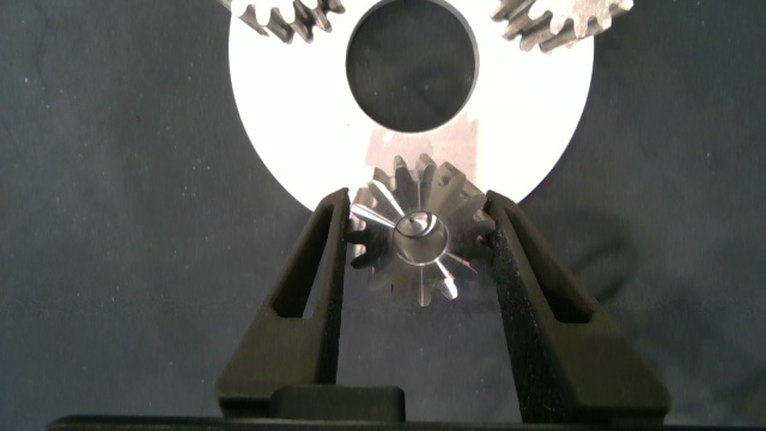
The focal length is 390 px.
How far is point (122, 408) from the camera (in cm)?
18.4
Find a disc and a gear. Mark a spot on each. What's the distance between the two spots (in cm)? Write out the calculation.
Disc: at (320, 144), depth: about 15.3 cm
Gear: at (421, 225), depth: about 10.9 cm
Difference across the image: about 4.7 cm
Depth difference = 15.3 - 10.9 = 4.4 cm
Straight-line distance = sqrt(difference across the image^2 + depth difference^2) = sqrt(4.7^2 + 4.4^2) = 6.4 cm
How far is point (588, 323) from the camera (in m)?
0.077
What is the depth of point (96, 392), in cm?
18.2
